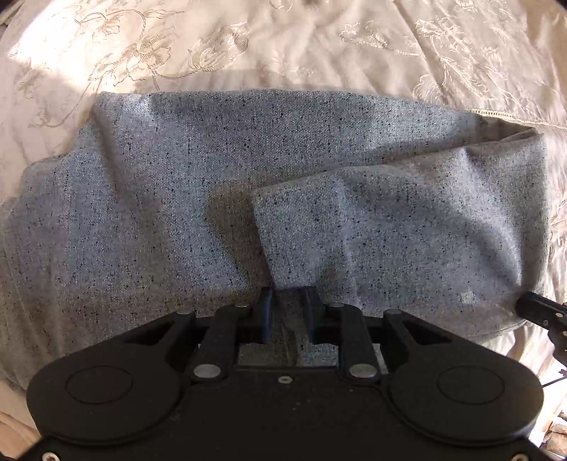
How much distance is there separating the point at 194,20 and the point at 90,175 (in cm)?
21.4

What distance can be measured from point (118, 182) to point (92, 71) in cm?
18.2

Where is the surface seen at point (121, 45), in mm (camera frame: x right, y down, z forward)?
(-189, -216, 202)

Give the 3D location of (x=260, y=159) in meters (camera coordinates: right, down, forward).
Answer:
(-0.016, -0.044, 0.155)

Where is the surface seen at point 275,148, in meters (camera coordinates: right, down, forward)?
(-0.007, -0.051, 0.155)

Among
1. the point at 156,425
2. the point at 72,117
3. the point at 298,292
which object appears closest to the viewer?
the point at 156,425

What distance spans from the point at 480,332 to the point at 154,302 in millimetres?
211

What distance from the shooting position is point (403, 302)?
0.455 ft

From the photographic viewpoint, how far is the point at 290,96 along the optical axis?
153 mm

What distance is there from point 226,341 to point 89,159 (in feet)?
0.55

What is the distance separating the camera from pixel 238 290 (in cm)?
14.3

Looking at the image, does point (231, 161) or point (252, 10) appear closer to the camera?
point (231, 161)

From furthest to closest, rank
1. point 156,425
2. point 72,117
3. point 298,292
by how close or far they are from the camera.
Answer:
point 72,117 > point 298,292 > point 156,425

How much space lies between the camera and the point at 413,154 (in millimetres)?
158

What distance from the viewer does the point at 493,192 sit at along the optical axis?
0.465ft

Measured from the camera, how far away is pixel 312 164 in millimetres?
155

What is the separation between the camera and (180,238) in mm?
146

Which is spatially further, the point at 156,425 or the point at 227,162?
the point at 227,162

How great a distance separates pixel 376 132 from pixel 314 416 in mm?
159

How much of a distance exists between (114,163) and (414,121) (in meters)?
0.21

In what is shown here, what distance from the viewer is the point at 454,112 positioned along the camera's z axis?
16.3 centimetres

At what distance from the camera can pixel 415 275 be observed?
0.14m

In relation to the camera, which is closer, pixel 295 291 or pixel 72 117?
pixel 295 291
